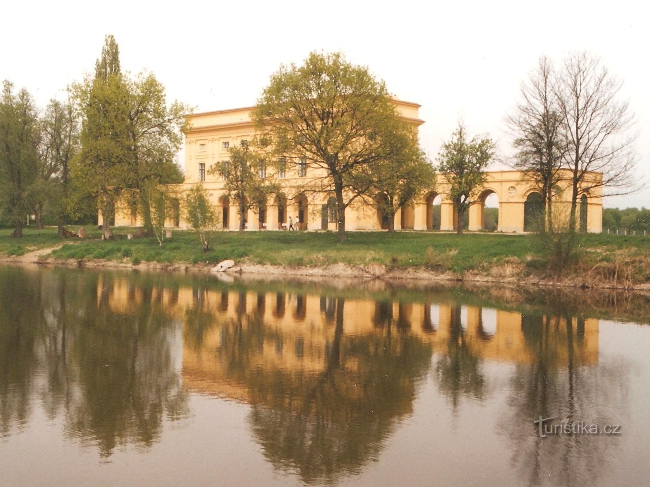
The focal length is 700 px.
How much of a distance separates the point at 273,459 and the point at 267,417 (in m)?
1.42

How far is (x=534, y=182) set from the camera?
132ft

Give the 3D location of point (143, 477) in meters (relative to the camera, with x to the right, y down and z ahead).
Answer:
(-1.71, 2.21, 6.60)

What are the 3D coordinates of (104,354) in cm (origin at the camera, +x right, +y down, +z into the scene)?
(-383, 193, 1219)

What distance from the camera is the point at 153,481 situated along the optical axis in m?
6.52

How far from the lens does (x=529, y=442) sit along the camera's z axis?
25.8 feet

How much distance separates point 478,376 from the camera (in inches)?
439

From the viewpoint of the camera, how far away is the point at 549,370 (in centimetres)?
1171

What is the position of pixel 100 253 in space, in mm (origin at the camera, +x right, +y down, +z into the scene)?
(-12624, 558, 39402)

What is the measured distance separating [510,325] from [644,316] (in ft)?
15.2

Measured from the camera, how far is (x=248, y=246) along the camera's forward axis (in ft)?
123

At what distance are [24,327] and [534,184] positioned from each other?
36797 millimetres

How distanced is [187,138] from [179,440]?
6364 centimetres

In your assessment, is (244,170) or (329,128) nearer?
(329,128)

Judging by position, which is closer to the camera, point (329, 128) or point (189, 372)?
point (189, 372)

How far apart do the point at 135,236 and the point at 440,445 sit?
134 feet

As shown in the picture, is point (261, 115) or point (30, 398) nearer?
point (30, 398)

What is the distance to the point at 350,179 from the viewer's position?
37914 millimetres

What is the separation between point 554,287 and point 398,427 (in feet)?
67.6

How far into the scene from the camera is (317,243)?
38.5 m

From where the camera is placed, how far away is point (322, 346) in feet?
44.7

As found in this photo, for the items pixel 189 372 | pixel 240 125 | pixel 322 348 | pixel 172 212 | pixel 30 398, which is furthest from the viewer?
pixel 240 125

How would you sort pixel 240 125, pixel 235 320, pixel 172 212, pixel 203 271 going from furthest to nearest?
pixel 240 125, pixel 172 212, pixel 203 271, pixel 235 320
